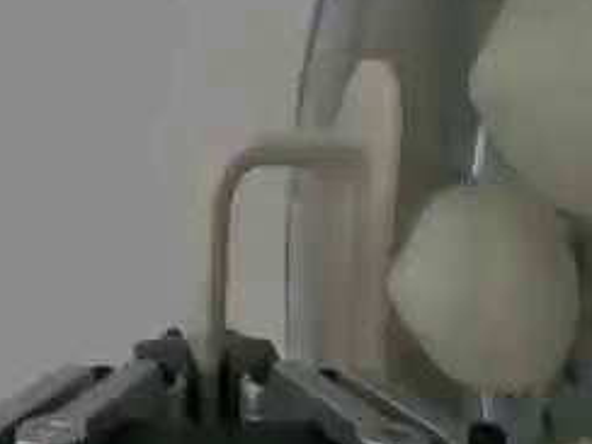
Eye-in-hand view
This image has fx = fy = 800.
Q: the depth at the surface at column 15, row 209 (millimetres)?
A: approximately 467 millimetres
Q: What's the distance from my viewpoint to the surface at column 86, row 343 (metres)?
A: approximately 0.485 metres
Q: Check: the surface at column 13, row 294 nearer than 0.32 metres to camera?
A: no
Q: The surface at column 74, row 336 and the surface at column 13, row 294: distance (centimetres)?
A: approximately 4.5 centimetres
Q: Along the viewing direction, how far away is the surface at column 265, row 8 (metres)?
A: approximately 0.488 metres
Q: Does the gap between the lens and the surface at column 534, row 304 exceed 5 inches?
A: yes
